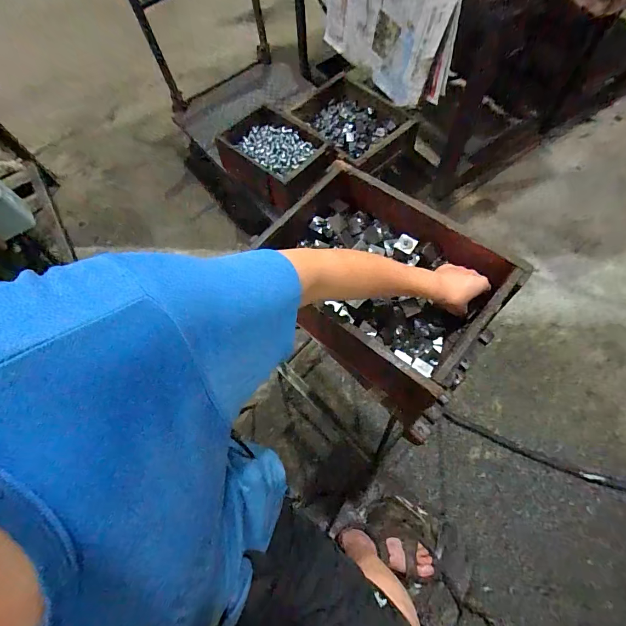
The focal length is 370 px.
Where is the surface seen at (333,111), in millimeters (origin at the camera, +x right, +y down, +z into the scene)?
(79, -782, 1419)

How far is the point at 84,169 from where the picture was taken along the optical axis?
5.891ft

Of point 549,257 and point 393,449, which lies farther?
point 549,257

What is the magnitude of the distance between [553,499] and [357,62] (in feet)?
5.58

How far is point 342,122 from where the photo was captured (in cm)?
138.0

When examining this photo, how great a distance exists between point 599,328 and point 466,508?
831 millimetres

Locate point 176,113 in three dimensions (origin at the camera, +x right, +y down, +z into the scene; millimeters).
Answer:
(-609, -889, 1635)

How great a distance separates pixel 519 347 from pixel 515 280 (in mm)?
975

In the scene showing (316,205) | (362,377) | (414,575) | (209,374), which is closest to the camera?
(209,374)

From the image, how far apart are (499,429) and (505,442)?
0.04 metres

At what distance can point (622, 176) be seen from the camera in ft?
5.46

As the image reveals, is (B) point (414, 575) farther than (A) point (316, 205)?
Yes

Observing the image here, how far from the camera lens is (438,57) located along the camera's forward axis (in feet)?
3.86

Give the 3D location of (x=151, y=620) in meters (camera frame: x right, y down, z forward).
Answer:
(-0.114, 0.216, 0.257)

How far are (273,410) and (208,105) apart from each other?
4.500ft

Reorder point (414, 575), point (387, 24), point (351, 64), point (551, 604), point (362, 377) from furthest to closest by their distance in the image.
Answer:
point (351, 64)
point (387, 24)
point (551, 604)
point (414, 575)
point (362, 377)

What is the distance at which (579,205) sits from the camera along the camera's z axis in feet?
5.24

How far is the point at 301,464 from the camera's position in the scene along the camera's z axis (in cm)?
121.7

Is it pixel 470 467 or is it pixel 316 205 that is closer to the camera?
pixel 316 205

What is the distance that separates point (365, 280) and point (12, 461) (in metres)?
0.36

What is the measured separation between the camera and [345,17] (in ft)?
4.55

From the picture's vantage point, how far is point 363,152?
1.31 metres

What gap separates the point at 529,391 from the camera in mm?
1275
